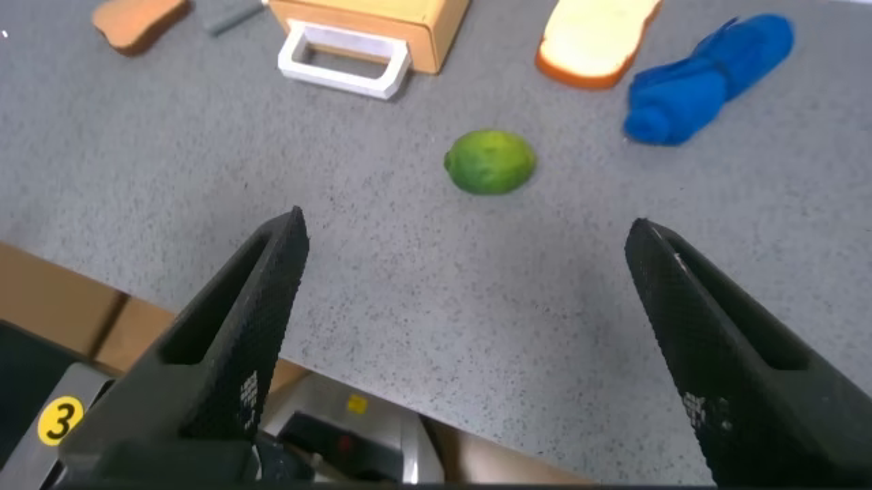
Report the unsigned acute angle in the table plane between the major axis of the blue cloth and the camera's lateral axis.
About 32°.
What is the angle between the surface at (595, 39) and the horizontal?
About 0°.
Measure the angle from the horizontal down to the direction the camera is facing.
About 70°.
